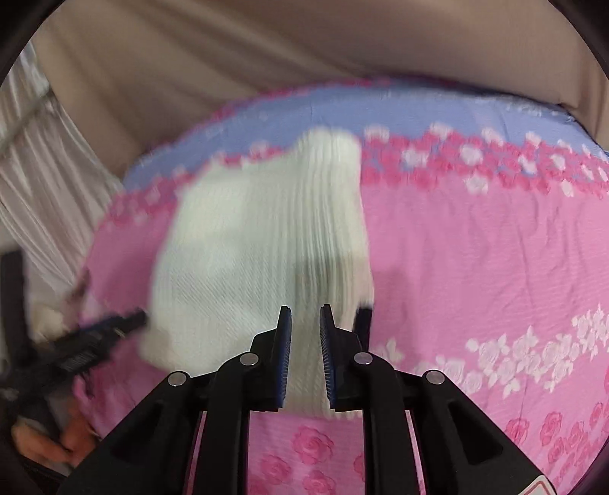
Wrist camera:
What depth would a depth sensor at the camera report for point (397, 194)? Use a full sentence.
The distance from the camera to point (397, 194) comes out to 7.4 inches.

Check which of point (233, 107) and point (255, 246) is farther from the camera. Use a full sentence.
In this photo, of point (233, 107) and point (255, 246), the more distant one is point (233, 107).

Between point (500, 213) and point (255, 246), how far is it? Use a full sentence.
The segment joining point (255, 246) and point (500, 213) has a length of 8.4 inches.

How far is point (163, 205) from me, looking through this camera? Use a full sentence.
The camera sees point (163, 205) at a depth of 10.4 inches.

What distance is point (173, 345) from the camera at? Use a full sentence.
From the lens, point (173, 345) is about 6.3 inches away.

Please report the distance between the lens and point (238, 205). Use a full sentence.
From the lens, point (238, 205) is about 7.8 inches away.

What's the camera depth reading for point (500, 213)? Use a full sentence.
The range from the camera to point (500, 213) is 6.1 inches.

